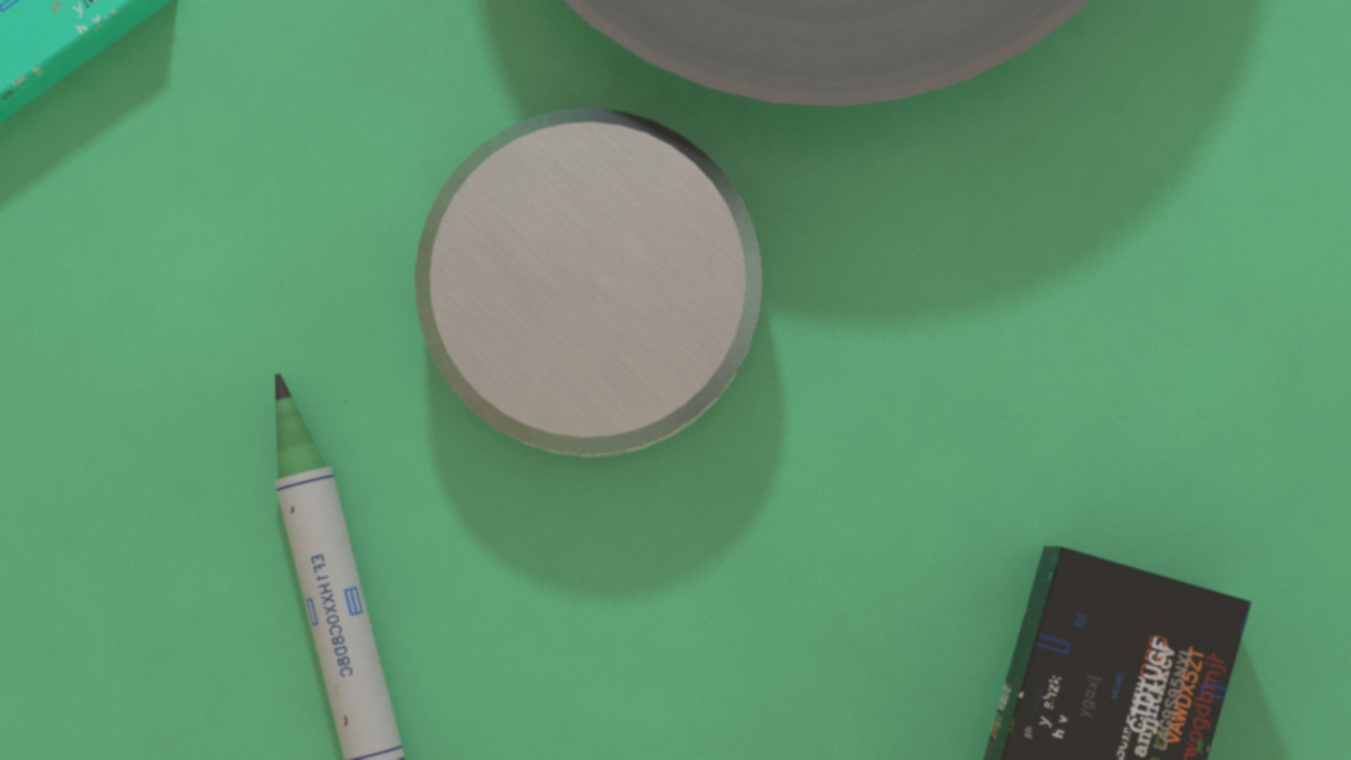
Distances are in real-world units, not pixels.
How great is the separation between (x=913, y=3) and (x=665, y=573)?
156 millimetres

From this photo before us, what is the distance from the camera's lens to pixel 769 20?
0.861 metres

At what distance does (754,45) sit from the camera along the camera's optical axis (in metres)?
0.852

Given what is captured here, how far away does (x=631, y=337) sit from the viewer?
840mm

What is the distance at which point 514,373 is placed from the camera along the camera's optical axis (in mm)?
839

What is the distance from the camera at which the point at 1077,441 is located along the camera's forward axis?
2.866ft

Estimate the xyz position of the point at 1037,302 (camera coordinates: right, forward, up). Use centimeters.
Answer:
(9.2, 87.5, 2.0)

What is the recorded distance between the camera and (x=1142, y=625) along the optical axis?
0.831m

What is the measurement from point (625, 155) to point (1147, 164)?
0.448ft

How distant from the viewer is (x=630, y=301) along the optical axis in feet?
2.756

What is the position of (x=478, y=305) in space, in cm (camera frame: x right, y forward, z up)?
(-4.8, 84.0, 1.8)

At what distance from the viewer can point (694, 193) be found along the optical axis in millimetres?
841

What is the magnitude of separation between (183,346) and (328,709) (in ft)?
0.324

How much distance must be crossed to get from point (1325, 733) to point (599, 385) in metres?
0.205
